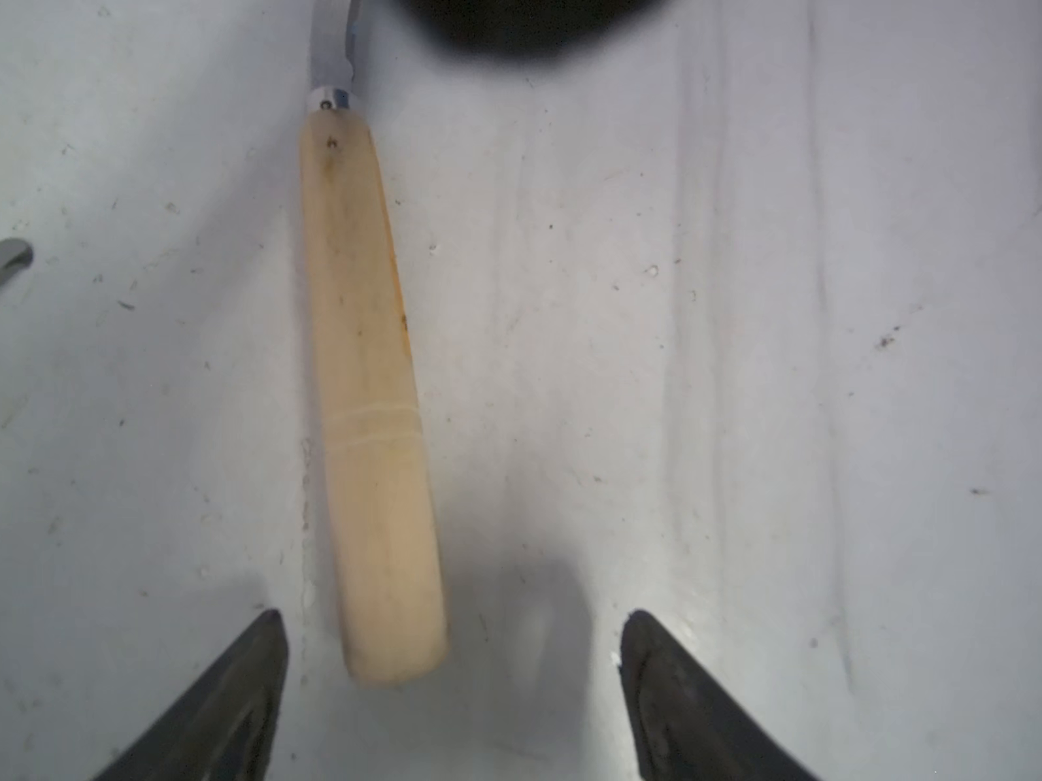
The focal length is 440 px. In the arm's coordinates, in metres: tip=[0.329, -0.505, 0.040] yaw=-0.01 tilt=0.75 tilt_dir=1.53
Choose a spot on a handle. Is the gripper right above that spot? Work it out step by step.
Handle: pixel (370, 412)
Spot straight below the gripper: (462, 619)
Error right in the picture ~ -0.020 m
Error up in the picture ~ 0.045 m
Picture right, in the arm's axes = (cos(yaw), sin(yaw)) = (cos(-0.01), sin(-0.01)) = (1.000, -0.010)
Picture up, in the arm's axes = (-sin(yaw), cos(yaw)) = (0.010, 1.000)
Move = error right * picture right + error up * picture up = -0.020 * (1.000, -0.010) + 0.045 * (0.010, 1.000) = (-0.020, 0.045) m
Target = tip + move = (0.329, -0.505) + (-0.020, 0.045) = (0.309, -0.460) m
Distance to move = sqrt((-0.020)**2 + 0.045**2) = 0.049 m
Lined up (within 0.02 m)? 0.049 >= 0.02, so no
